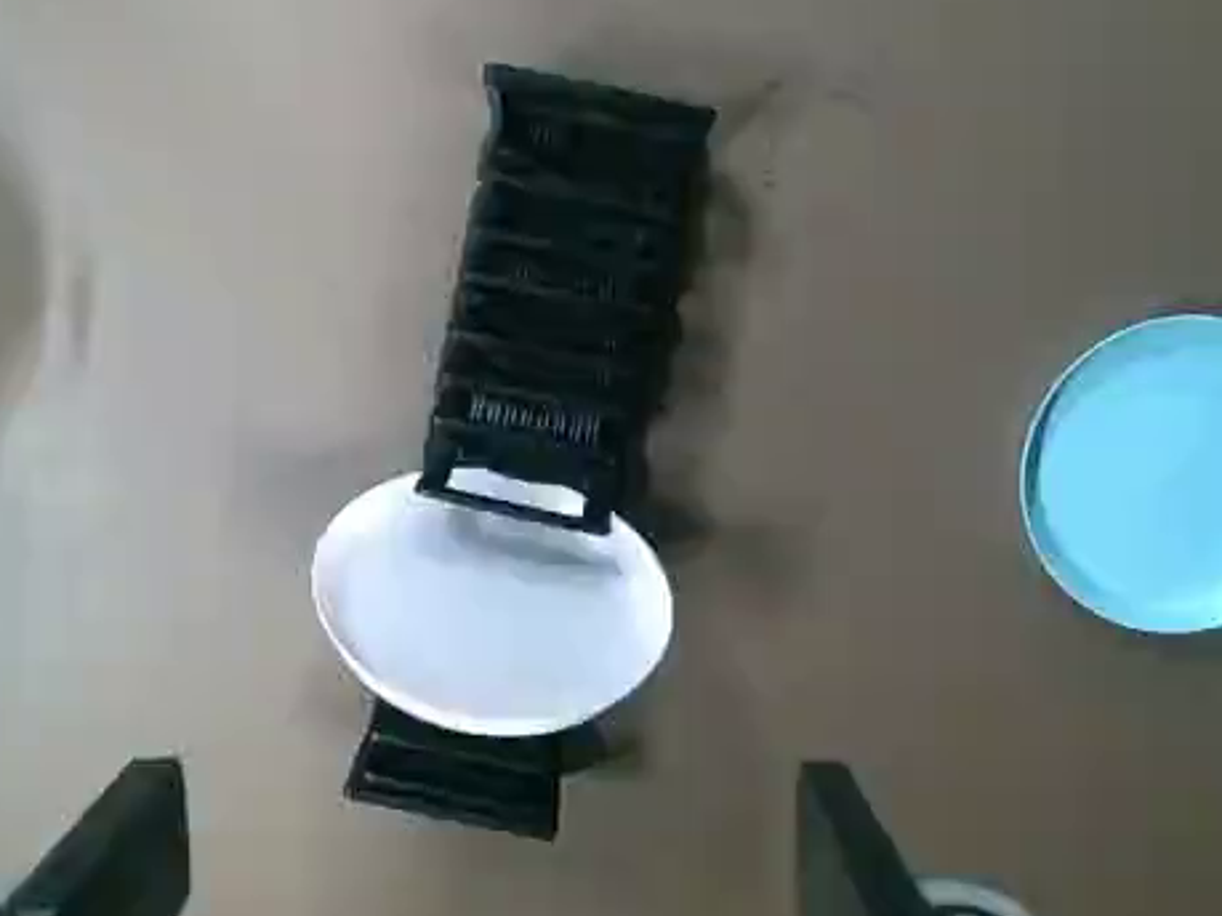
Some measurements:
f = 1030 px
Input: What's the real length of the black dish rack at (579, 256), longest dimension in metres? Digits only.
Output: 0.216
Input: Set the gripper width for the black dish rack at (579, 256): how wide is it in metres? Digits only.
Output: 0.130
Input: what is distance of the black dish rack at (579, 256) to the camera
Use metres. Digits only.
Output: 0.568
